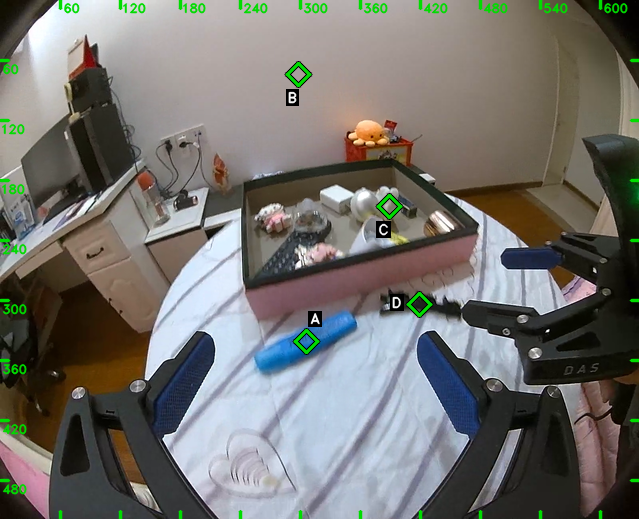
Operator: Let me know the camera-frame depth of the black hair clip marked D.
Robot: about 9.5 inches
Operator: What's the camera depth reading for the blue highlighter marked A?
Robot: about 8.6 inches
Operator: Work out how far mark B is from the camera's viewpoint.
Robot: about 38.0 inches
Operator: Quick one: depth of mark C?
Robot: about 12.9 inches
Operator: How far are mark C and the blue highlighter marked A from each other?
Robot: about 8.6 inches
